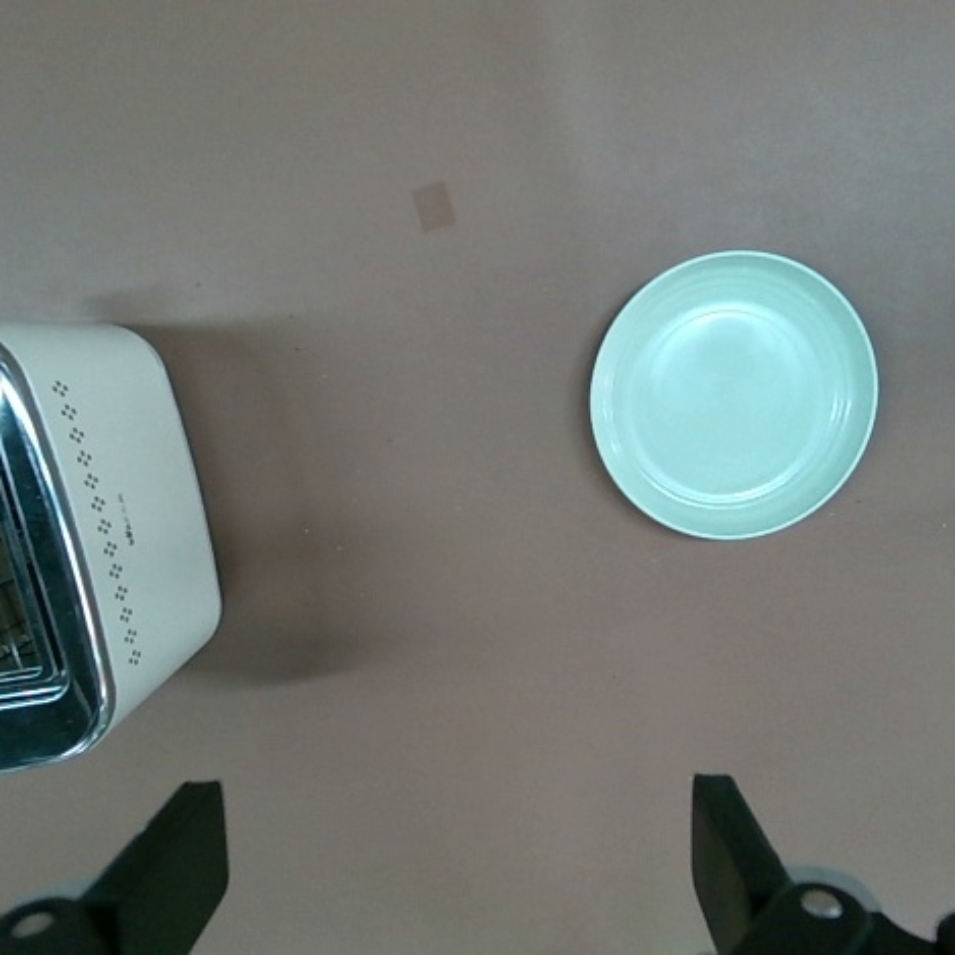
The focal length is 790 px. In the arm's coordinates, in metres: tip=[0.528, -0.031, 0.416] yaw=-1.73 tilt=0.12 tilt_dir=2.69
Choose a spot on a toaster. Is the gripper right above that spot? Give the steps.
Toaster: at (29, 442)
Going straight down, the gripper lands at: (519, 465)
Gap right in the picture ≈ -0.246 m
Gap up in the picture ≈ 0.045 m
Picture right, in the arm's axes = (cos(yaw), sin(yaw)) = (cos(-1.73), sin(-1.73)) = (-0.159, -0.987)
Picture up, in the arm's axes = (-sin(yaw), cos(yaw)) = (0.987, -0.159)
Move = gap right × picture right + gap up × picture up = -0.246 × (-0.159, -0.987) + 0.045 × (0.987, -0.159) = (0.084, 0.236) m
Goal = tip + move = (0.528, -0.031) + (0.084, 0.236) = (0.612, 0.205) m
Distance to move = √(0.084² + 0.236²) = 0.251 m
Lined up (within 0.02 m)? 0.251 ≥ 0.02, so no
